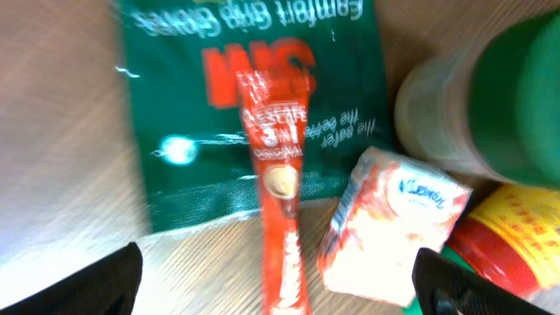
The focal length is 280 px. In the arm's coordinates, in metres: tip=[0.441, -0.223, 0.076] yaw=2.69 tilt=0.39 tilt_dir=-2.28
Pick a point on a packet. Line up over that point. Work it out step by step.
Packet: at (403, 201)
Where the gripper would land: (264, 208)
Gap right in the image ≈ 0.070 m
Gap up in the image ≈ 0.009 m
Image right, in the arm's axes = (cos(yaw), sin(yaw)) = (cos(2.69), sin(2.69)) = (-0.900, 0.436)
Image up, in the arm's axes = (-sin(yaw), cos(yaw)) = (-0.436, -0.900)
Move = gap right × image right + gap up × image up = 0.070 × (-0.900, 0.436) + 0.009 × (-0.436, -0.900) = (-0.067, 0.022) m
Goal = tip + move = (0.441, -0.223) + (-0.067, 0.022) = (0.374, -0.201) m
Distance to move = √((-0.067)² + 0.022²) = 0.071 m
Lined up before the move (within 0.02 m)? 0.071 ≥ 0.02, so no
